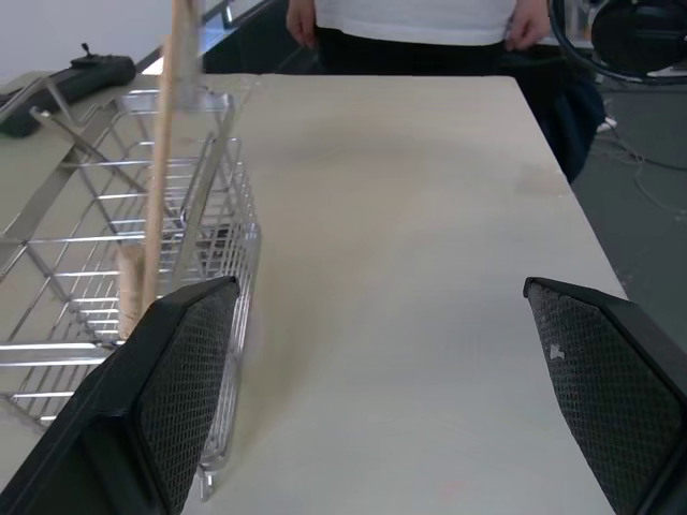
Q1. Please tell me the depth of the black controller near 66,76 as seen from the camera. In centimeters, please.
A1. The black controller near 66,76 lies at roughly 58.7 centimeters from the camera.

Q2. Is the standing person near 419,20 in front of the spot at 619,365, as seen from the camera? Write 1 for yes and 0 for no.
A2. 0

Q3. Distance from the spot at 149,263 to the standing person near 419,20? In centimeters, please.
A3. The spot at 149,263 lies at a distance from the standing person near 419,20 of about 69.6 centimeters.

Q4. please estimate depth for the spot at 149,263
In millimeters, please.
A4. In camera coordinates, the spot at 149,263 has a depth of 158 millimeters.

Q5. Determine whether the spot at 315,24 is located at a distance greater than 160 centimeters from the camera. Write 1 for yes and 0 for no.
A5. 0

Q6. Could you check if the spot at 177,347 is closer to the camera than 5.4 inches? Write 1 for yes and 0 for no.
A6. 1

